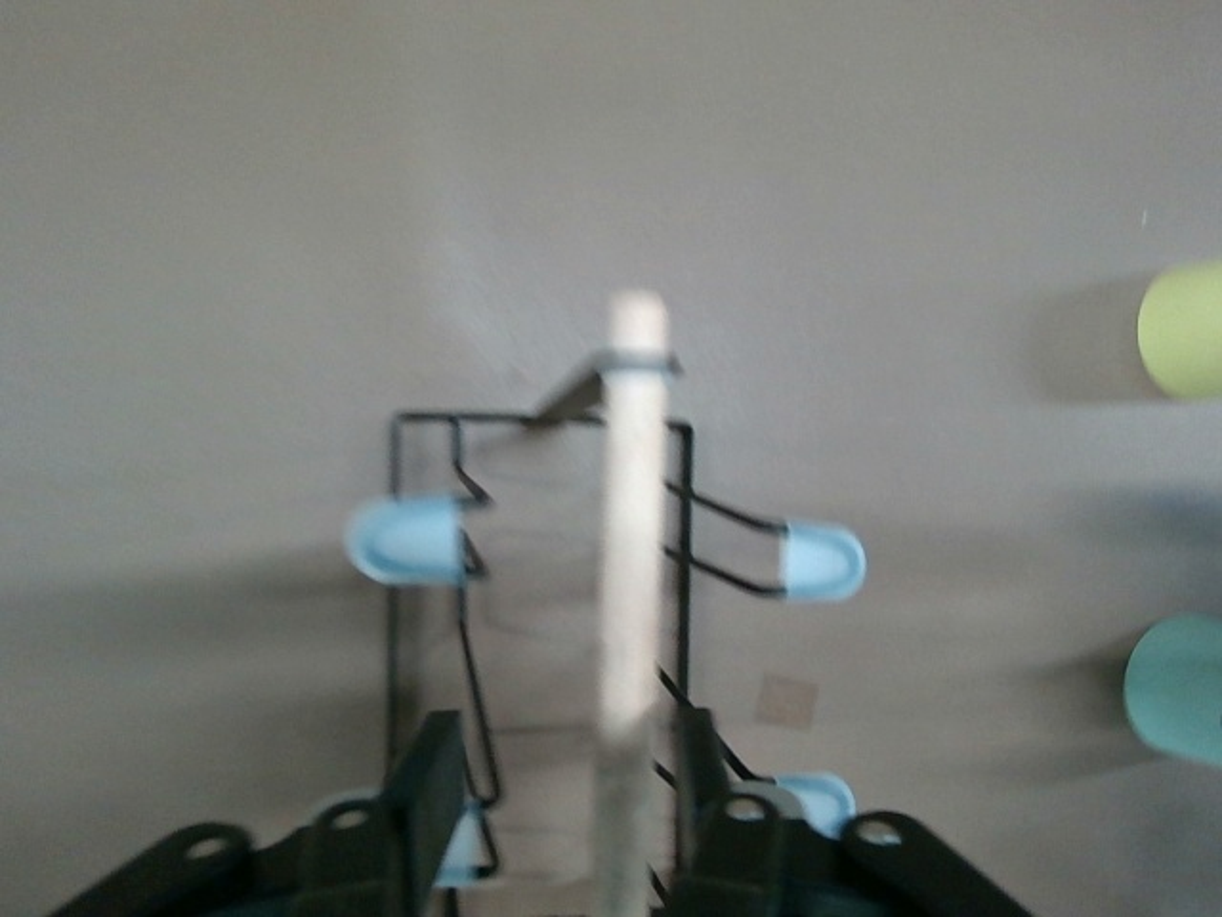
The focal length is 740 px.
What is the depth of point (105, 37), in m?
0.302
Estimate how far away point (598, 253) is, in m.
0.343
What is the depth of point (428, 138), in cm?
32.8
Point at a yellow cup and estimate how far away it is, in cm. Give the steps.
Pixel: (1180, 306)
Endpoints: (1179, 268), (1179, 396)
Size in pixels = 396 - 268 = 128 px
Real size: about 6.9 cm
Distance = focal length * real size / size in pixels = 740 * 6.9 / 128 = 39.9 cm
